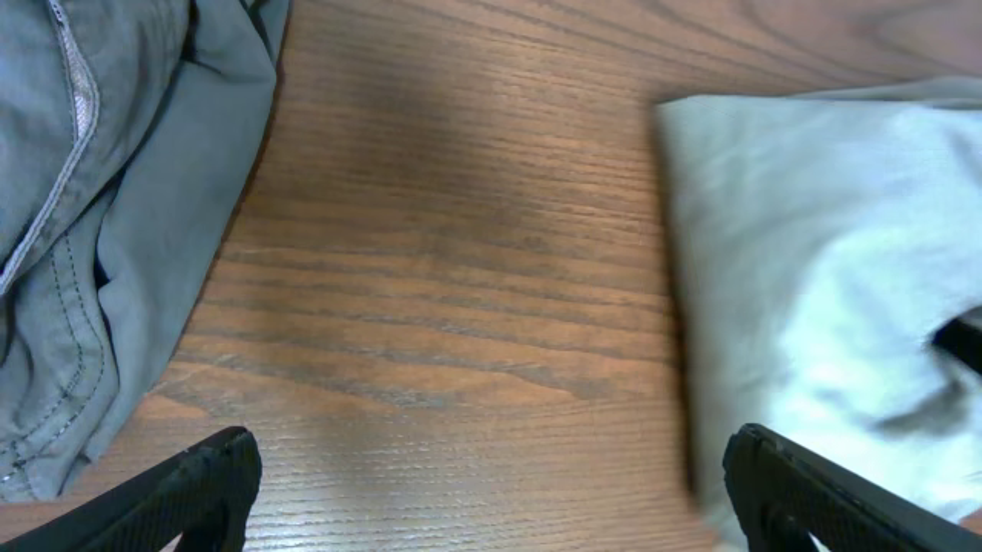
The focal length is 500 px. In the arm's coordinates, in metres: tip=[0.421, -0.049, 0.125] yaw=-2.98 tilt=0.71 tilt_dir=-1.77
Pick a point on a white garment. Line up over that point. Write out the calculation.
White garment: at (826, 184)
Where the gripper would land: (403, 410)
Gap right in the picture ≈ 0.219 m
Gap up in the picture ≈ 0.121 m
Picture right, in the arm's axes = (cos(yaw), sin(yaw)) = (cos(-2.98), sin(-2.98)) = (-0.987, -0.161)
Picture up, in the arm's axes = (-sin(yaw), cos(yaw)) = (0.161, -0.987)
Move = gap right · picture right + gap up · picture up = 0.219 · (-0.987, -0.161) + 0.121 · (0.161, -0.987) = (-0.197, -0.155) m
New position = tip + move = (0.421, -0.049) + (-0.197, -0.155) = (0.224, -0.204) m
Distance to move = √((-0.197)² + (-0.155)²) = 0.251 m
Lined up before the move (within 0.02 m)? 0.251 ≥ 0.02, so no
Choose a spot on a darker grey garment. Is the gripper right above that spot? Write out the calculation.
Darker grey garment: at (138, 117)
Where the gripper would land: (403, 410)
Gap right in the picture ≈ -0.103 m
Gap up in the picture ≈ 0.102 m
Picture right, in the arm's axes = (cos(yaw), sin(yaw)) = (cos(-2.98), sin(-2.98)) = (-0.987, -0.161)
Picture up, in the arm's axes = (-sin(yaw), cos(yaw)) = (0.161, -0.987)
Move = gap right · picture right + gap up · picture up = -0.103 · (-0.987, -0.161) + 0.102 · (0.161, -0.987) = (0.118, -0.084) m
New position = tip + move = (0.421, -0.049) + (0.118, -0.084) = (0.539, -0.133) m
Distance to move = √(0.118² + (-0.084)²) = 0.145 m
Lined up (within 0.02 m)? 0.145 ≥ 0.02, so no
